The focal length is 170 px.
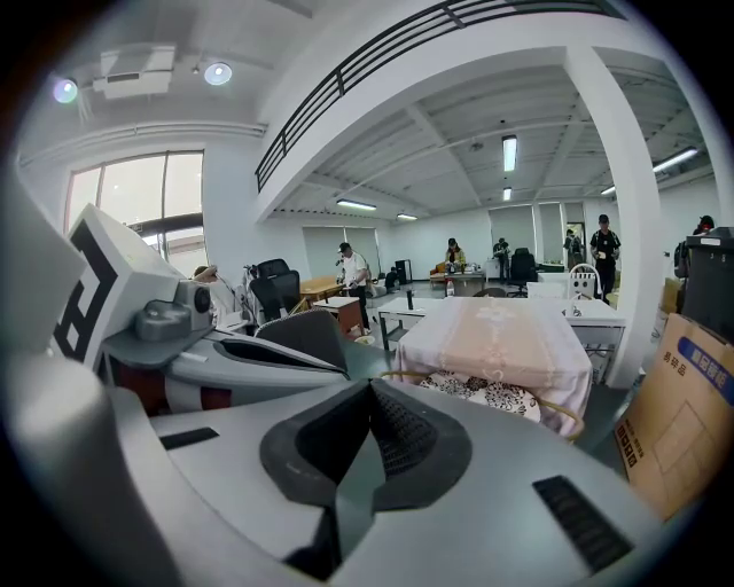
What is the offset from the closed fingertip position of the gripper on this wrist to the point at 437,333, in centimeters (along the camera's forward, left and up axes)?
(54.1, -27.5, -9.8)

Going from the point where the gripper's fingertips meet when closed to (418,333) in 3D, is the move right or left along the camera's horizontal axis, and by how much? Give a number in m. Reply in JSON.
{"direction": "right", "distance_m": 0.204}

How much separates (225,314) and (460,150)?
383.0 cm

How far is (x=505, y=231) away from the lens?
4388 mm

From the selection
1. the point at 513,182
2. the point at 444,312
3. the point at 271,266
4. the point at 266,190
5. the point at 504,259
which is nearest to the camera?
the point at 444,312

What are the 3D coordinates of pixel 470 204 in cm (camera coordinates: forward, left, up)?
(471.2, -323.7, 288.1)

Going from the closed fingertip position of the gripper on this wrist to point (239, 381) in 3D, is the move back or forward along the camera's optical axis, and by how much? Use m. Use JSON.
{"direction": "back", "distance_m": 0.048}

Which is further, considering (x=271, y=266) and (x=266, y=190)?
(x=266, y=190)

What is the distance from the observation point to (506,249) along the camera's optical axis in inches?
157.27

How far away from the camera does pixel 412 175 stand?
2.955m

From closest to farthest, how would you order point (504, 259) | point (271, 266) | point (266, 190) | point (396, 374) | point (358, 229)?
1. point (396, 374)
2. point (271, 266)
3. point (266, 190)
4. point (504, 259)
5. point (358, 229)

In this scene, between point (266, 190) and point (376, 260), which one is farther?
point (376, 260)

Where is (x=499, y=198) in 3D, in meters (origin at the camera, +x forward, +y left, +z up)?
(4.052, -3.868, 2.855)

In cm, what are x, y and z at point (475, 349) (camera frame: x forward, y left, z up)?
(48.8, -33.6, -17.3)

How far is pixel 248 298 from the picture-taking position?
1631mm

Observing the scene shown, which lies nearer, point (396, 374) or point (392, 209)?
point (396, 374)

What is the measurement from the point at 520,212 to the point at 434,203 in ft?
8.937

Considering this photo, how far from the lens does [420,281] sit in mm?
6085

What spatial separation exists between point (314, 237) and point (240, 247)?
1960 mm

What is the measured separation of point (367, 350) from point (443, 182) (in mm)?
3766

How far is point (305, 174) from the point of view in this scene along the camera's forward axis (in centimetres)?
203.7

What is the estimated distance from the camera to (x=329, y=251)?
4.923 m

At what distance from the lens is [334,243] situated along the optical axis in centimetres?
503.4

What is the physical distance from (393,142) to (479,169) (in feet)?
6.680

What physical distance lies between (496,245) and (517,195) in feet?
5.420

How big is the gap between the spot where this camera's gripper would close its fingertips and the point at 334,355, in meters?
0.720

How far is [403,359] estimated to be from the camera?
62.2 centimetres
